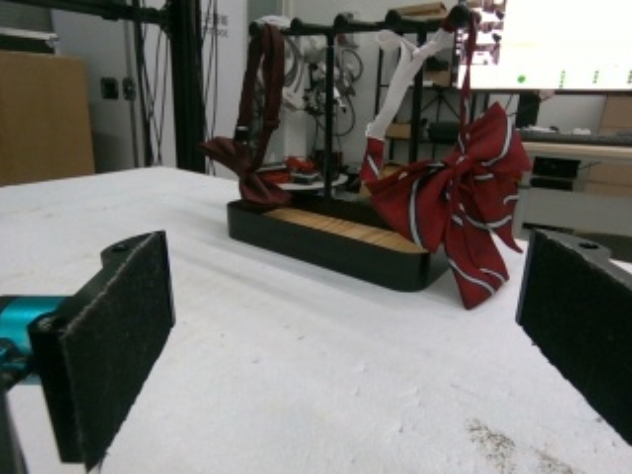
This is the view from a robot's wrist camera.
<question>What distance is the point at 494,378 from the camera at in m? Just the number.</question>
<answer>0.22</answer>
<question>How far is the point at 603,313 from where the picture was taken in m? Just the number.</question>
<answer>0.08</answer>
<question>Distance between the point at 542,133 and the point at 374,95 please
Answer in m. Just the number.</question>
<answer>1.96</answer>
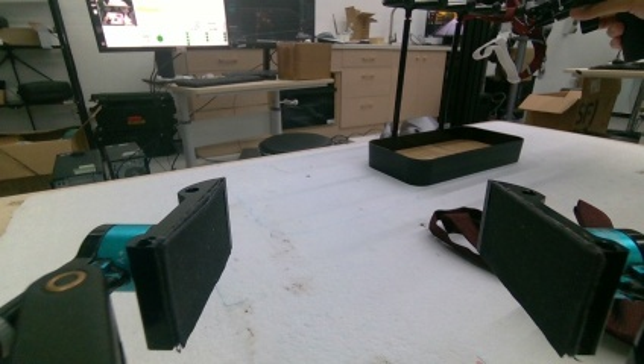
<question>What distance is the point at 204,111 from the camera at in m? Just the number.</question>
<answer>2.25</answer>
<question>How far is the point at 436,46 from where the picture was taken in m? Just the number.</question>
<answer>3.23</answer>
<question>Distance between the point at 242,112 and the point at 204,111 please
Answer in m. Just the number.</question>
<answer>0.43</answer>
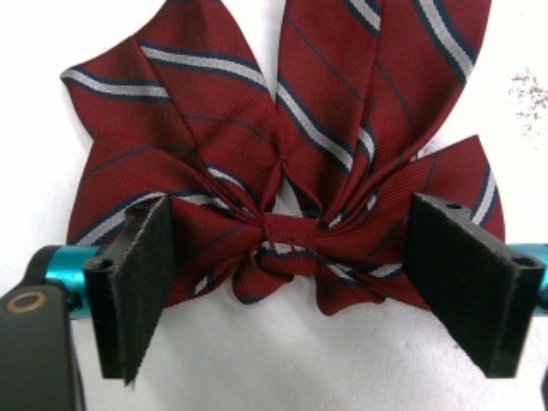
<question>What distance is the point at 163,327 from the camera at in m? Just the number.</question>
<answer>0.11</answer>
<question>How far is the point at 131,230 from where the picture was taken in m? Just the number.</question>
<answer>0.07</answer>
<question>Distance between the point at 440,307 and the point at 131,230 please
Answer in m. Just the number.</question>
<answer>0.07</answer>
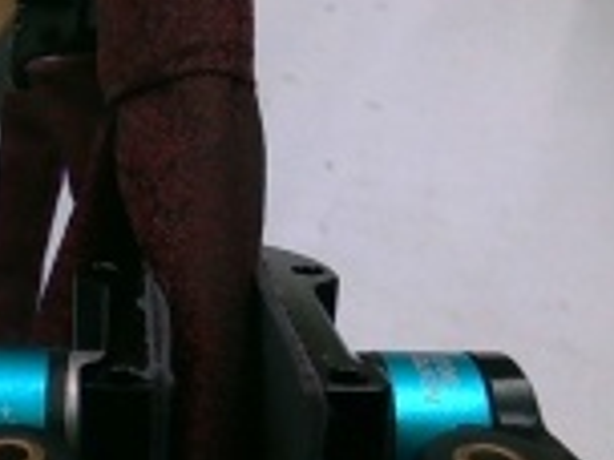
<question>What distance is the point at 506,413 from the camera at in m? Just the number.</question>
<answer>0.08</answer>
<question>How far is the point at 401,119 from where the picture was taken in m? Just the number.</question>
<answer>0.32</answer>
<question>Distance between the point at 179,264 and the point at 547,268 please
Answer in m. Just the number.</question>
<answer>0.21</answer>
